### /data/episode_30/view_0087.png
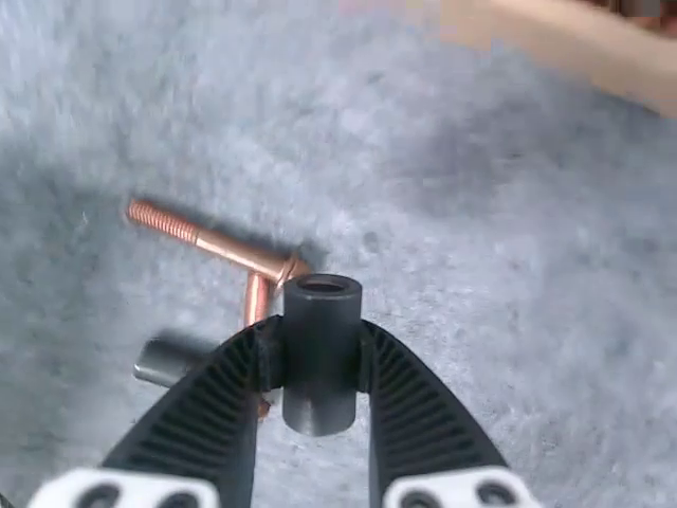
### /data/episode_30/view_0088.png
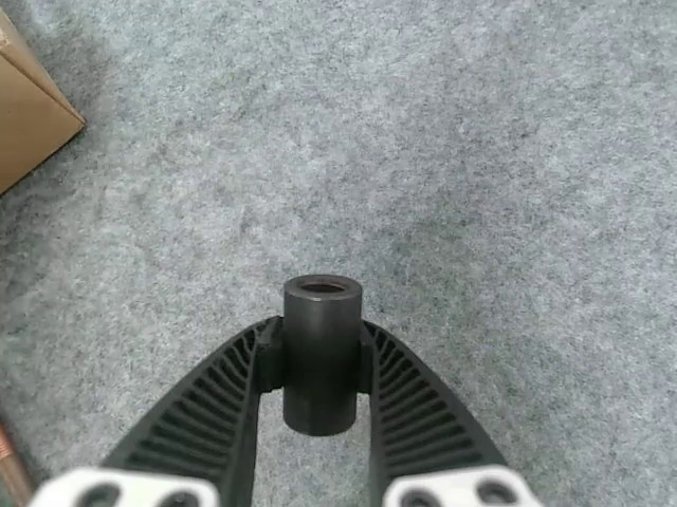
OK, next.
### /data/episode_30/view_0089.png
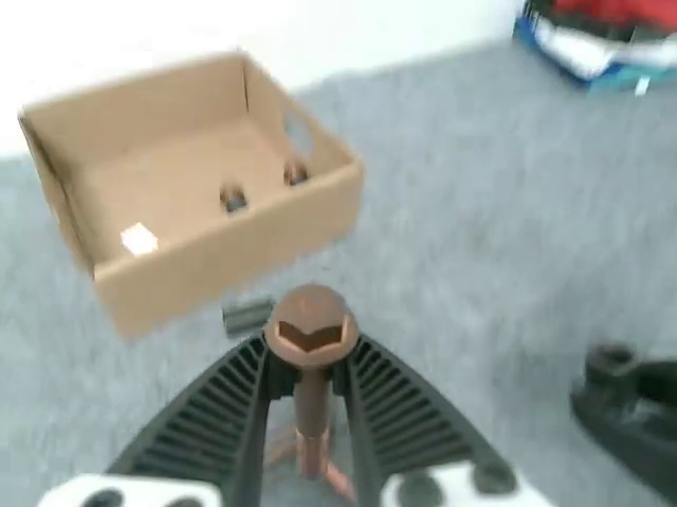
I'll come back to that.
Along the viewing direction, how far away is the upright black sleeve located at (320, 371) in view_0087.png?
118 millimetres
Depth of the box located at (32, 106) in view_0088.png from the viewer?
250 millimetres
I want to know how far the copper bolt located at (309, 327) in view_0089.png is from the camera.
103 millimetres
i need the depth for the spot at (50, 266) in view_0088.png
256 millimetres
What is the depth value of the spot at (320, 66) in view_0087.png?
172 millimetres
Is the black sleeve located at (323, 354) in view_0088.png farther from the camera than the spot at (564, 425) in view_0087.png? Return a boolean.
false
